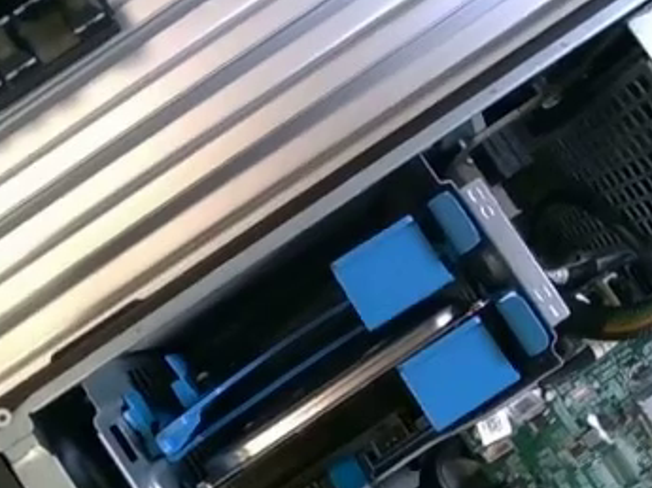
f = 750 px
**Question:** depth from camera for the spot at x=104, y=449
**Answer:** 201 mm.

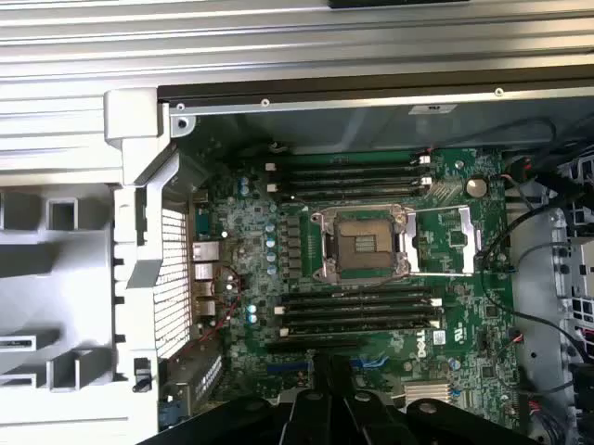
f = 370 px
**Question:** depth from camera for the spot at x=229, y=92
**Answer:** 214 mm.

